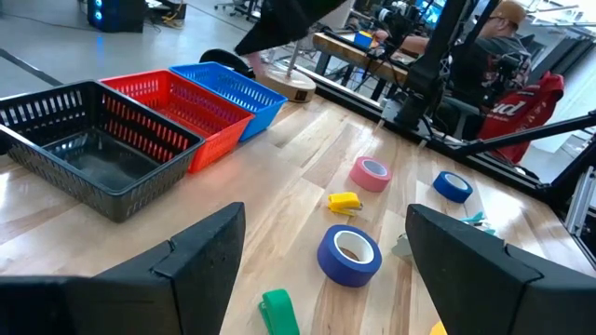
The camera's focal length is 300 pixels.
Considering only the image's vertical axis, the way the blue tape roll at pixel (348, 271) lies from the black basket at pixel (91, 140) is down.
From the camera's view, relative to the black basket at pixel (91, 140), the blue tape roll at pixel (348, 271) is on the right.
Pushing the blue tape roll at pixel (348, 271) to the pink tape roll at pixel (369, 173) moves it, in depth from the camera, farther
If the pink tape roll at pixel (369, 173) were picked up and set down at the black basket at pixel (91, 140), it would have traveled across the image to the left.
the on-screen vertical direction for getting the pink tape roll at pixel (369, 173) to the blue tape roll at pixel (348, 271) is down
